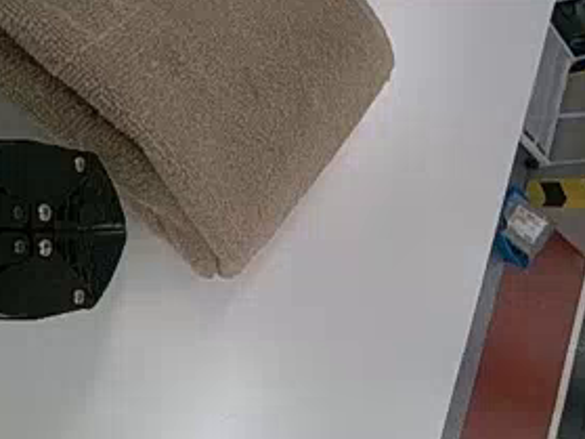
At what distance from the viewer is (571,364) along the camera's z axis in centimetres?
253.8

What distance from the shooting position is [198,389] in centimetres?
25.9

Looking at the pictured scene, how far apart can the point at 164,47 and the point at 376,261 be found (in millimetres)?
220

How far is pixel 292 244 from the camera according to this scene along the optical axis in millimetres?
296

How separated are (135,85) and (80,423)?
0.166 m

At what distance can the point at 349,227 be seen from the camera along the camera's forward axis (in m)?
0.326

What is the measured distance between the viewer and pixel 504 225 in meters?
1.877

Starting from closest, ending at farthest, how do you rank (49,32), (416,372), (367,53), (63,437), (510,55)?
(49,32) < (63,437) < (367,53) < (416,372) < (510,55)

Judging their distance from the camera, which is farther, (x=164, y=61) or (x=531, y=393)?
(x=531, y=393)

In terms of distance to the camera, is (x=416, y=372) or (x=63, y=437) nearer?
(x=63, y=437)

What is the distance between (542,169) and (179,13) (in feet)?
7.263

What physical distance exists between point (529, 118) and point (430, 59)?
180.9 cm

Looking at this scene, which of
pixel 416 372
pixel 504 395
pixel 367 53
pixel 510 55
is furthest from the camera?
pixel 504 395

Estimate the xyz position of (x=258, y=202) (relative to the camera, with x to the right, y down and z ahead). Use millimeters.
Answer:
(-17, -8, 225)

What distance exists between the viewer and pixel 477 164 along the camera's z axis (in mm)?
418

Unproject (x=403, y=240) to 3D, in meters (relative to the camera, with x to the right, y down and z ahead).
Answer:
(0.087, 0.017, 0.363)

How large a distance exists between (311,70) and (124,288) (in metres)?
0.151

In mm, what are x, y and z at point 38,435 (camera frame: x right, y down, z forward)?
(-121, 103, 210)

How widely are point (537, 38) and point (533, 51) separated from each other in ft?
0.054

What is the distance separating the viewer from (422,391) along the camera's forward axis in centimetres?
38.7

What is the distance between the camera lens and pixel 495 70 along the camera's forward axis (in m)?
0.430

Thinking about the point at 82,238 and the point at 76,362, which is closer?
the point at 82,238

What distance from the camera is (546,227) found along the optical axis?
6.305 ft
